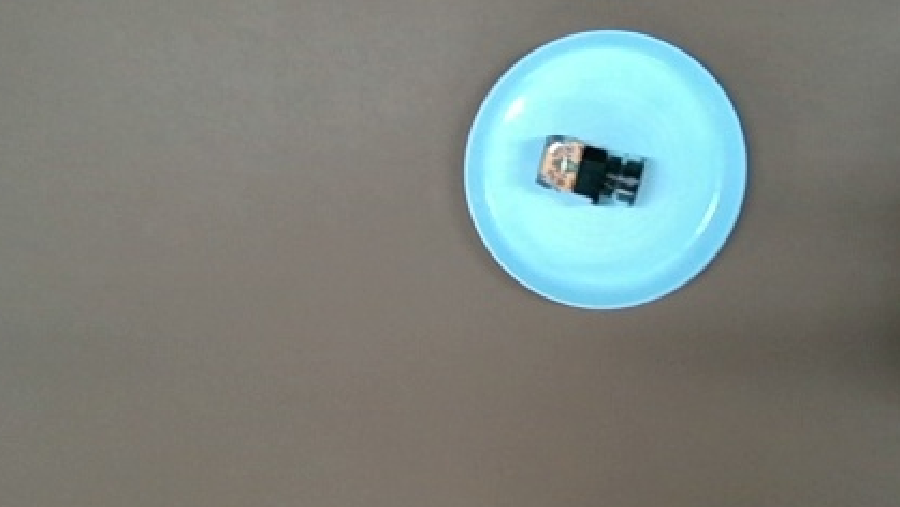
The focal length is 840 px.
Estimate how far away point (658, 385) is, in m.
0.597
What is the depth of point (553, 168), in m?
0.546
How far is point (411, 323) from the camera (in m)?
0.615
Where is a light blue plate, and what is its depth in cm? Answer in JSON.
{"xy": [608, 89], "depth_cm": 55.6}
